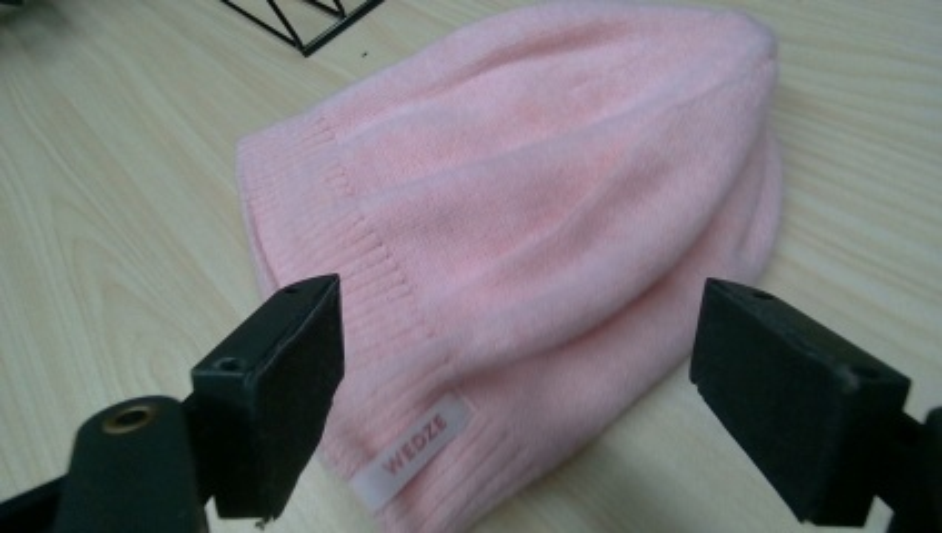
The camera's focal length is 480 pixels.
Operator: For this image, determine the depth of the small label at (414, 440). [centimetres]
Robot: 12.9cm
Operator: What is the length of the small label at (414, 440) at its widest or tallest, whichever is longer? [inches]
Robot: 1.4in
